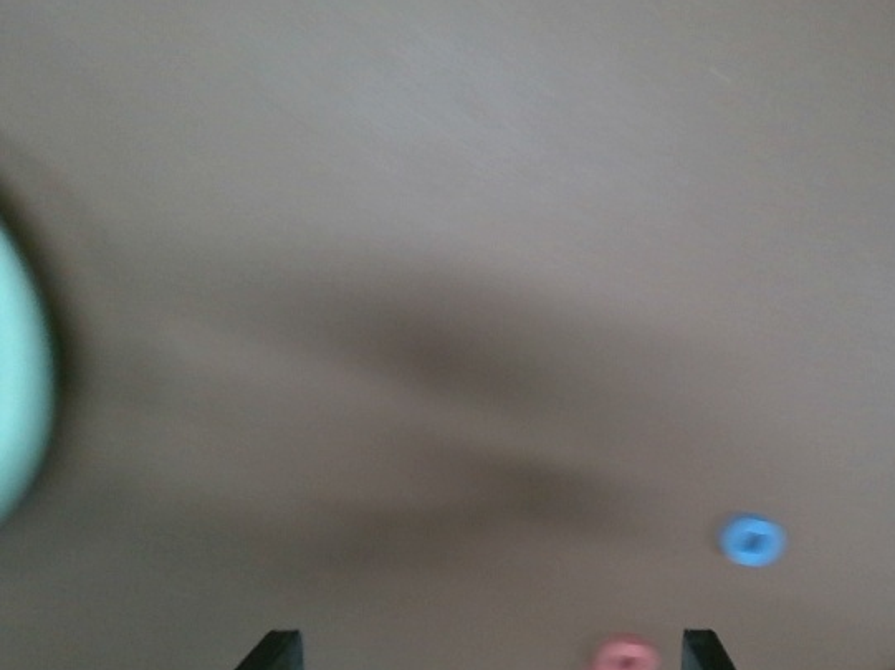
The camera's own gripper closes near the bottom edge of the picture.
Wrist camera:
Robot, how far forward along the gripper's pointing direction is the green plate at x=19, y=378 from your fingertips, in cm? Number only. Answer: 8.2
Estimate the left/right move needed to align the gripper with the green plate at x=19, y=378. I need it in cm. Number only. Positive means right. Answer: -18.5
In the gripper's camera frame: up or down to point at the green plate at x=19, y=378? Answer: up
